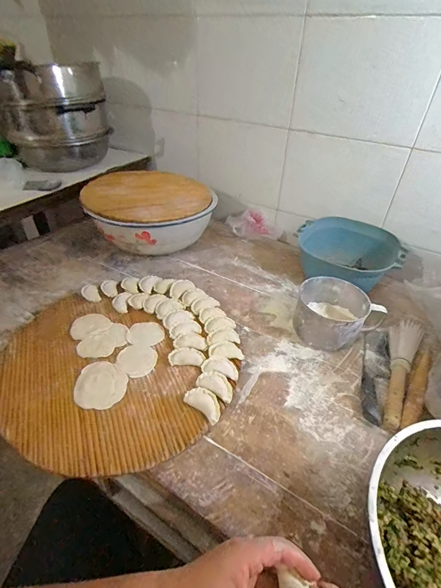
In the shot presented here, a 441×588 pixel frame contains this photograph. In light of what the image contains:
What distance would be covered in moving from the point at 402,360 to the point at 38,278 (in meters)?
0.838

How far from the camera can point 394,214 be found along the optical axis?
0.872 m

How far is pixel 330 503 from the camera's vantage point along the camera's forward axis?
44.2 cm

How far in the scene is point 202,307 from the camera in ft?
2.296

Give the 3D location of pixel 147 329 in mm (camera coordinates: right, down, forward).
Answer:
(-151, 74, 653)

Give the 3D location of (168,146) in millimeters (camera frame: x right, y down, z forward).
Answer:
(-191, -544, 1160)

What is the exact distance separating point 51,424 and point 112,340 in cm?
17.9

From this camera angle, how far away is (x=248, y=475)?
46.8cm

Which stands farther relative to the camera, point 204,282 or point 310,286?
point 204,282

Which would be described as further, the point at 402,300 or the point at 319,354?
the point at 402,300

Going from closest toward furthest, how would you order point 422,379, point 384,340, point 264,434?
point 264,434 → point 422,379 → point 384,340

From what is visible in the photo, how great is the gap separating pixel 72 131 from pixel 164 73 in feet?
1.766

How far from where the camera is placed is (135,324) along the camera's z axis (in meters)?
0.663

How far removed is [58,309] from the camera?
0.697 meters

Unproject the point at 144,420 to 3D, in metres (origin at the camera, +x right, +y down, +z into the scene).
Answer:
(-0.123, 0.204, 0.507)

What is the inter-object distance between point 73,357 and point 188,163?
0.827m

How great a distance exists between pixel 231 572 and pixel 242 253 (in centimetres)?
76.1

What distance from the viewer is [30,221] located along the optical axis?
929 millimetres

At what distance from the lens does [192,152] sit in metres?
1.102

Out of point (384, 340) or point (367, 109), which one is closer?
point (384, 340)

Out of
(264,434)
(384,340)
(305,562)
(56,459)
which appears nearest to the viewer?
(305,562)

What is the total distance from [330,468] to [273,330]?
0.289m

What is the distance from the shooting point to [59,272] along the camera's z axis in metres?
0.818
